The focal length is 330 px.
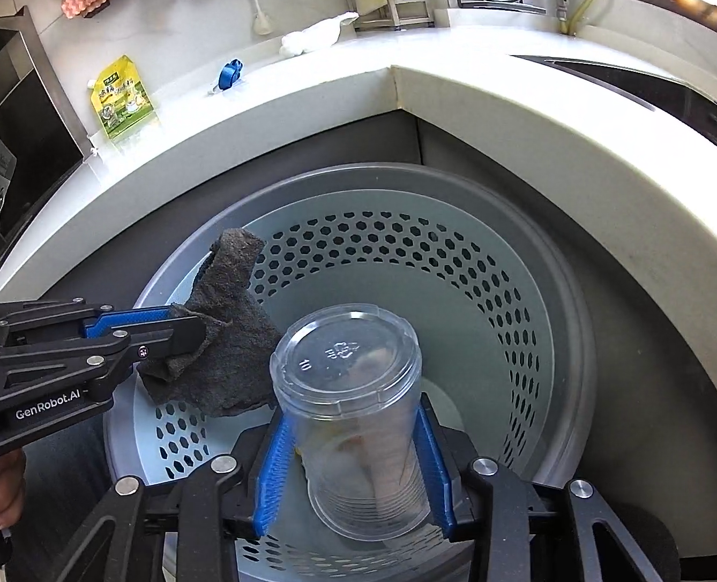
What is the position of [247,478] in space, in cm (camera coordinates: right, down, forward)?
(-2.8, 4.6, 6.9)

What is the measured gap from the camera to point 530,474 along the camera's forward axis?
0.289 ft

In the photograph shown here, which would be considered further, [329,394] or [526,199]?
[526,199]

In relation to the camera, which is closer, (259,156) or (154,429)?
(154,429)

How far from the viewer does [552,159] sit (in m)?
0.107

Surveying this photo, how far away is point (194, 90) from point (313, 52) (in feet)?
1.017

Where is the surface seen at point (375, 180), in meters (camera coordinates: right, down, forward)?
(0.012, -0.078, 0.222)

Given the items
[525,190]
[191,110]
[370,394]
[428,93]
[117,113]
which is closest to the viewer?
[370,394]

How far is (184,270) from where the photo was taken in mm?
217

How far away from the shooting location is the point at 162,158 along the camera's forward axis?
7.21 inches

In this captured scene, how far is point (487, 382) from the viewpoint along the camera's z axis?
23.3cm

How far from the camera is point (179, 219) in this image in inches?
8.76

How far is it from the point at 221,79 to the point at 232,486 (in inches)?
15.40

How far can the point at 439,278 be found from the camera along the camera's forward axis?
0.253 meters

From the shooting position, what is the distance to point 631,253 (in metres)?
0.085

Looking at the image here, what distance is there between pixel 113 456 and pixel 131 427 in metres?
0.027

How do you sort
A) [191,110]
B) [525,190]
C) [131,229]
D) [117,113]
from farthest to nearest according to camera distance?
1. [117,113]
2. [191,110]
3. [131,229]
4. [525,190]

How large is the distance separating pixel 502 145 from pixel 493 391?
0.168m

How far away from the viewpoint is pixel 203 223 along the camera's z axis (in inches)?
9.24

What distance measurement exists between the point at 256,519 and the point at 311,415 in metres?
0.035

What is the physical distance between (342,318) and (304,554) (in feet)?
0.450

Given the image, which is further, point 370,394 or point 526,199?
point 526,199

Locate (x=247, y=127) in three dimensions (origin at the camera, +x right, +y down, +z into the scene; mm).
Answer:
(-73, -112, 194)
